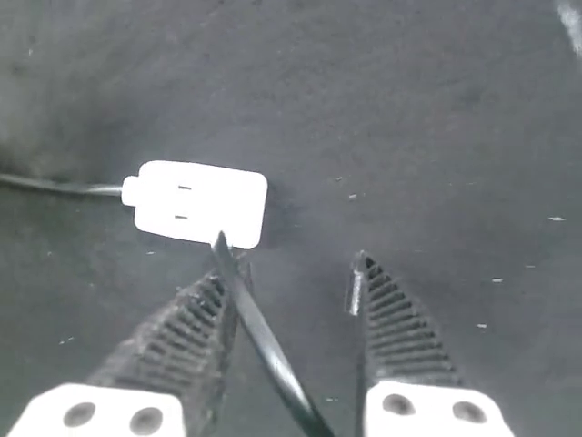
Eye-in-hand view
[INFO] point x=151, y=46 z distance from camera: 16 cm.
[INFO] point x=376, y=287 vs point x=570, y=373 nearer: Point x=376, y=287.
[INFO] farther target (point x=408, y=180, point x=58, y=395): Point x=408, y=180.
